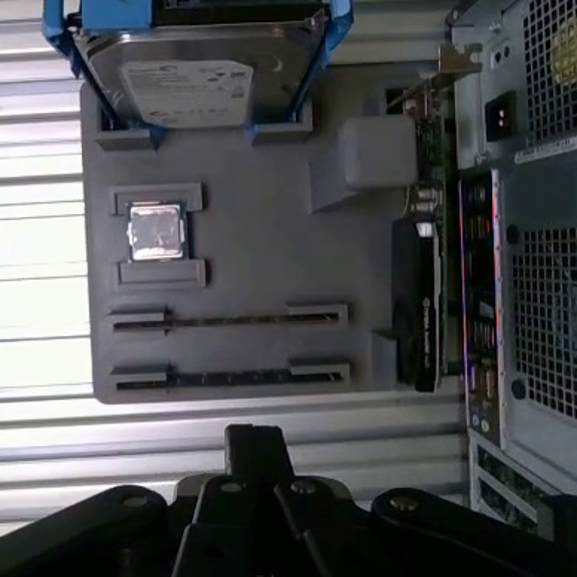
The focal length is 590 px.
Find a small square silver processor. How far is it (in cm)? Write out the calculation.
Pixel: (155, 225)
Endpoints: (155, 202), (158, 259)
Size in the image = √((158 - 155)² + (259 - 202)²) = 57 px
Actual size ≈ 3.4 cm
Depth = focal length × actual size / size in the image = 590 × 3.4 / 57 = 35.2 cm
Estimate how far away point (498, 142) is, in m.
0.35
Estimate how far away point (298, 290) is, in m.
0.37
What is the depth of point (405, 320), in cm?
32.3
